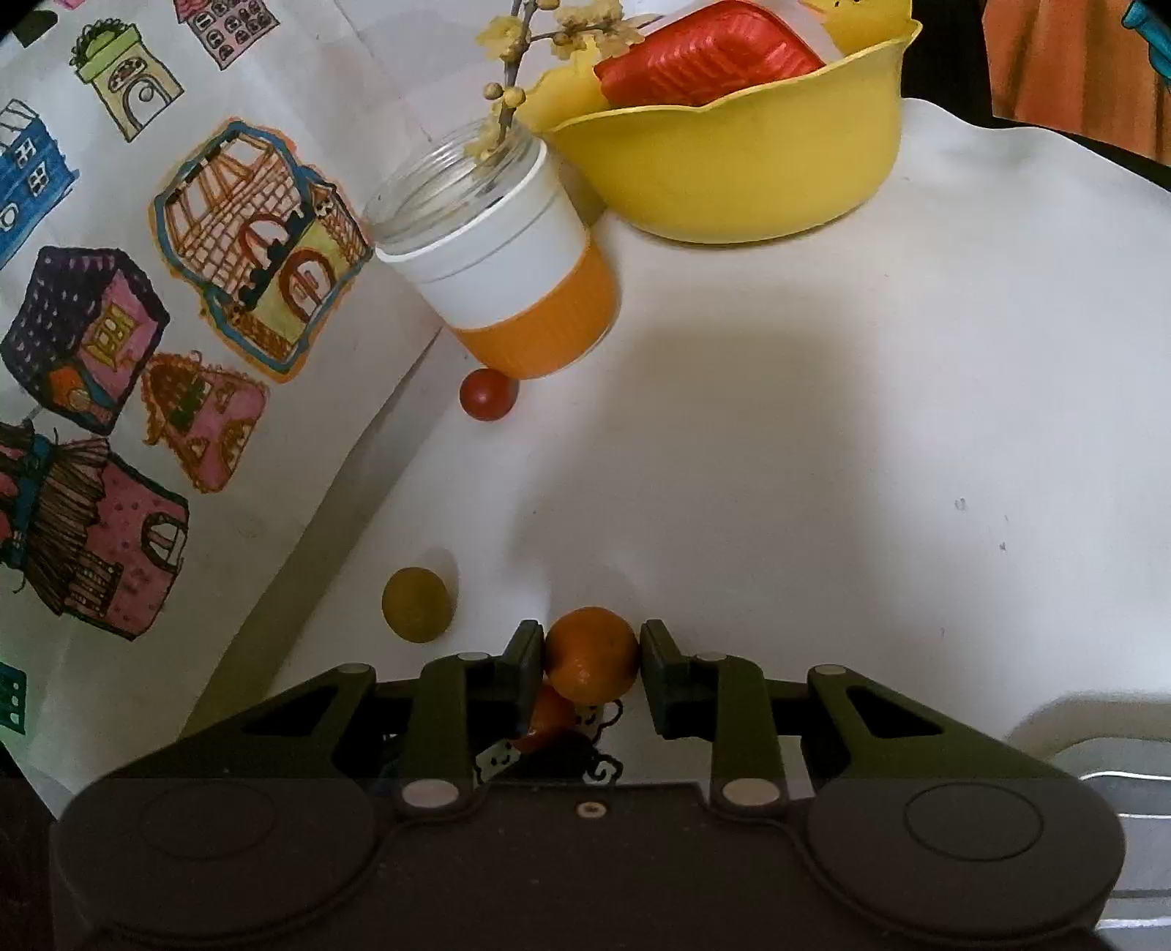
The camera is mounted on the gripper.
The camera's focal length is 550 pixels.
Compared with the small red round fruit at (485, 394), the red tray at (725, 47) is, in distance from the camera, closer.
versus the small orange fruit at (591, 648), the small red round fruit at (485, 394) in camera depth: farther
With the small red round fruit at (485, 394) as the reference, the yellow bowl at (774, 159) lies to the right in the picture.
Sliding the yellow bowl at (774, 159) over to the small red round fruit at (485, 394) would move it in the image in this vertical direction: down.
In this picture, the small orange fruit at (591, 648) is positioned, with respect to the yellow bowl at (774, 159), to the left.
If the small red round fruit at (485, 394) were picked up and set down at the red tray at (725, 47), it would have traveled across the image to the right.
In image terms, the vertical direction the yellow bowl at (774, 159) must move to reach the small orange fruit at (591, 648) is down.
